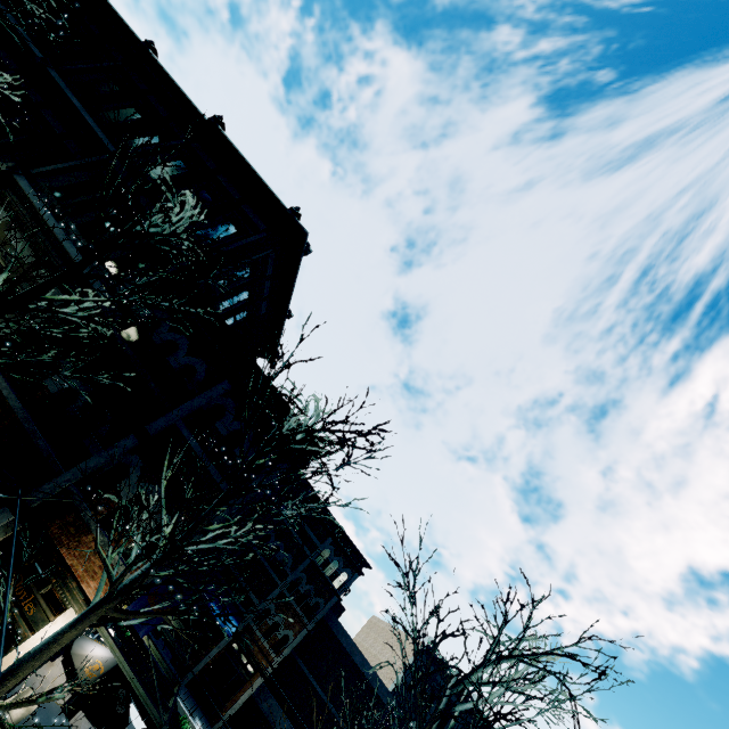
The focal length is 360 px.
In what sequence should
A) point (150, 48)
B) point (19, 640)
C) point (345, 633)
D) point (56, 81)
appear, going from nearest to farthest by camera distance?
1. point (19, 640)
2. point (56, 81)
3. point (150, 48)
4. point (345, 633)

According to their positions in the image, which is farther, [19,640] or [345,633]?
[345,633]

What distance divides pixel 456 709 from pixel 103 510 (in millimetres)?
8838

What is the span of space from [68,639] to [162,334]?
776cm

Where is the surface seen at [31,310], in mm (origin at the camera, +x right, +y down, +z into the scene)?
(-5959, -968, 6520)

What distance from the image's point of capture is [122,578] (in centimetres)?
591

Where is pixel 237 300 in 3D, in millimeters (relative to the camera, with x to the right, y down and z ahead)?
(-5450, -2762, 15641)

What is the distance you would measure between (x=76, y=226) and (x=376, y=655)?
128ft

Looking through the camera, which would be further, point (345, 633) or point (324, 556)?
point (345, 633)

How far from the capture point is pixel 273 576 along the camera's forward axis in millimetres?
23797

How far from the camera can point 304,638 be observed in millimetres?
25109

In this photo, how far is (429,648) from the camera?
27.9 metres

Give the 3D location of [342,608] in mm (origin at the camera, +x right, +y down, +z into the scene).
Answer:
(-1874, 20612, 30750)

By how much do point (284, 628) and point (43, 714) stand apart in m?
15.9

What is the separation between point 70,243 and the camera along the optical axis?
35.9ft

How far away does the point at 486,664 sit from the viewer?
18.4ft

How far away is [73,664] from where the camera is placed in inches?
368

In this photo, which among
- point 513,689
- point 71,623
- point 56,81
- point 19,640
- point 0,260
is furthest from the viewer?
point 56,81

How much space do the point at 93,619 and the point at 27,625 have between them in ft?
12.4

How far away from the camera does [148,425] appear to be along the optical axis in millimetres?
10016

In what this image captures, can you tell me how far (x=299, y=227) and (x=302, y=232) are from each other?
0.83 ft

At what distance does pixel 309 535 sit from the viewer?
25.5 meters

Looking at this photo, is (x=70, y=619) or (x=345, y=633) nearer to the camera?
(x=70, y=619)
